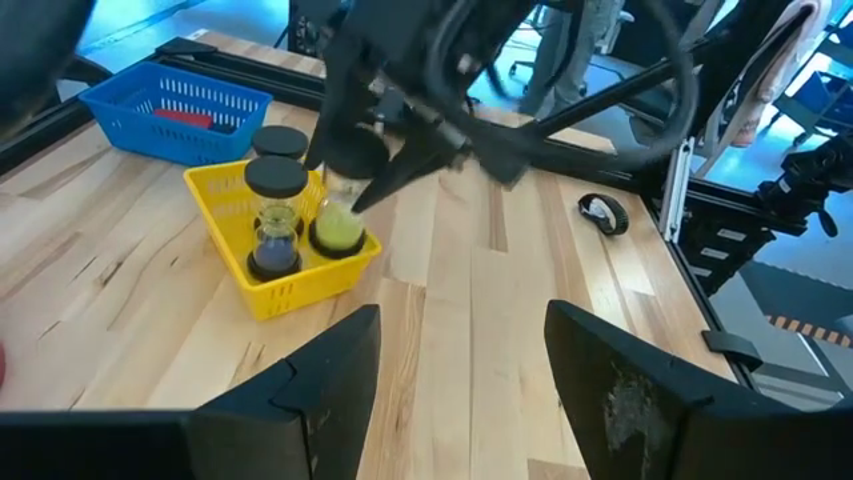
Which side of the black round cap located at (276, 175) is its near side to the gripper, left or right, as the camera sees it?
Right
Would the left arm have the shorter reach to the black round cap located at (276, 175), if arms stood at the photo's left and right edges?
Yes
